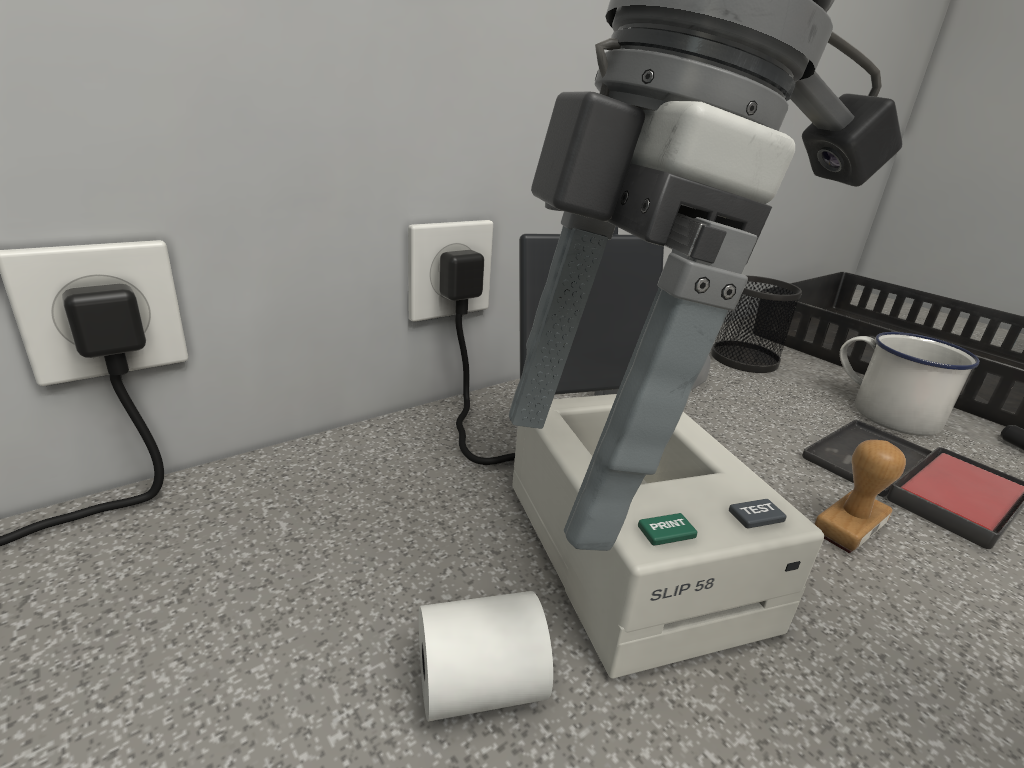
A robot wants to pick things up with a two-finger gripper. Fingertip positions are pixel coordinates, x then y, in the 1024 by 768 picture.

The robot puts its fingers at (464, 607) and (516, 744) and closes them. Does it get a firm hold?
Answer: Yes

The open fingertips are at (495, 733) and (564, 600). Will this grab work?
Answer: No

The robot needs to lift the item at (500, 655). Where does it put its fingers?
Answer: [[391, 689], [574, 671]]

